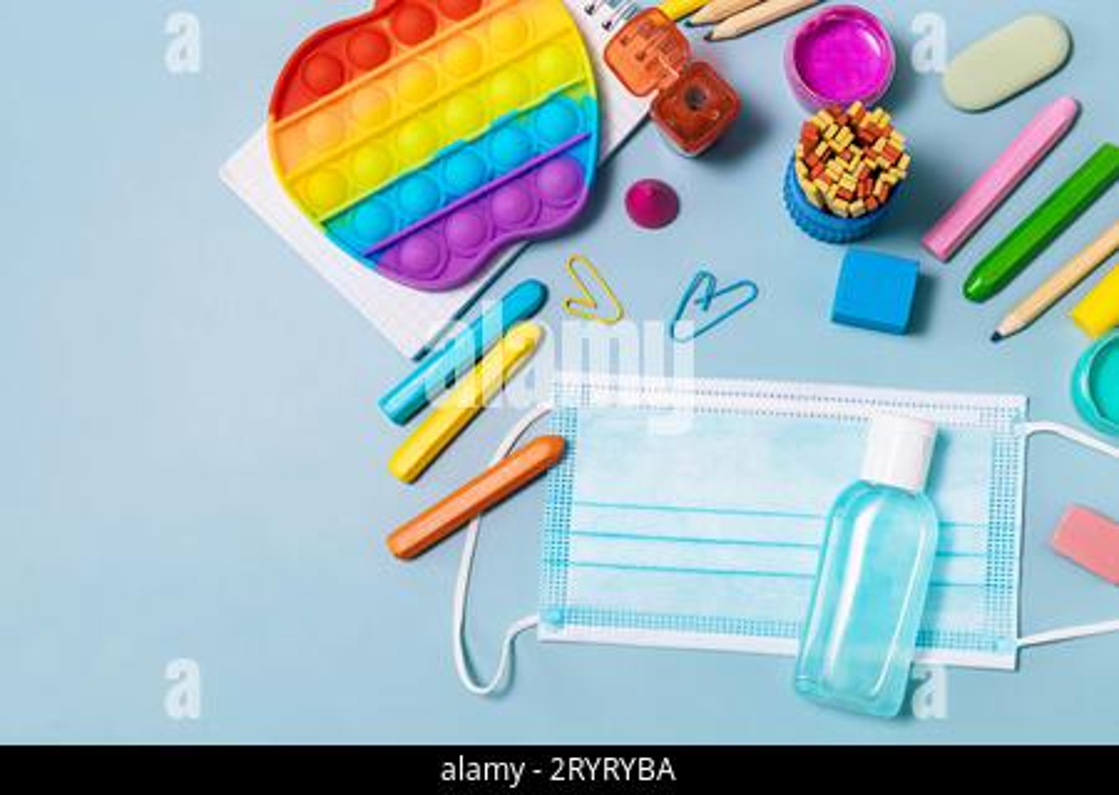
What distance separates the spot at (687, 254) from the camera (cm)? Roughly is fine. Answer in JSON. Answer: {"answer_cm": 72}
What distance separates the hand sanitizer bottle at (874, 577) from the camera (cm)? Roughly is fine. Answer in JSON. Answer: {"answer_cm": 70}
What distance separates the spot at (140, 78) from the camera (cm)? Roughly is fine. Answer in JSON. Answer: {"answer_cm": 74}
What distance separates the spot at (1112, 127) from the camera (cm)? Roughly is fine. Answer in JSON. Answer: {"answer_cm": 71}
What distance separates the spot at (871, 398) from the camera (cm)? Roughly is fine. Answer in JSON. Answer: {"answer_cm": 71}
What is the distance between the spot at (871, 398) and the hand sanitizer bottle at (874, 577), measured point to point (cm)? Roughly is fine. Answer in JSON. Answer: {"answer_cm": 7}
